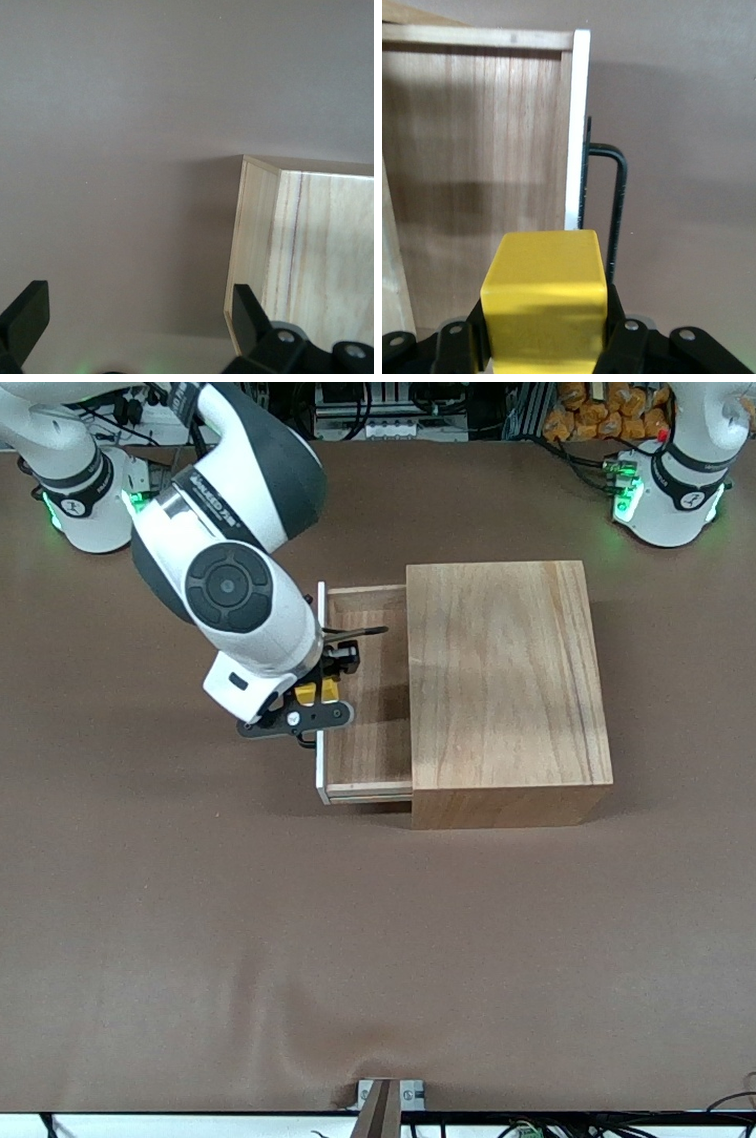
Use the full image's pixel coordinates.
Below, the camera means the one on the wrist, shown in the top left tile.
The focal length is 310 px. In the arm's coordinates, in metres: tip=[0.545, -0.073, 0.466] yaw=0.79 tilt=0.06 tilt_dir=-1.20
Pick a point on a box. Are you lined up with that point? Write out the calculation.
Box: at (320, 253)
Going straight down, the gripper lands at: (161, 181)
Gap right in the picture ≈ 0.224 m
Gap up in the picture ≈ -0.077 m
Picture right, in the arm's axes = (cos(yaw), sin(yaw)) = (cos(0.79), sin(0.79)) = (0.704, 0.710)
Picture up, in the arm's axes = (-sin(yaw), cos(yaw)) = (-0.710, 0.704)
Move = gap right · picture right + gap up · picture up = 0.224 · (0.704, 0.710) + (-0.077) · (-0.710, 0.704) = (0.212, 0.105) m
Goal = tip + move = (0.545, -0.073) + (0.212, 0.105) = (0.757, 0.032) m
Distance to move = √(0.212² + 0.105²) = 0.237 m
Lined up (within 0.02 m)? 0.237 ≥ 0.02, so no
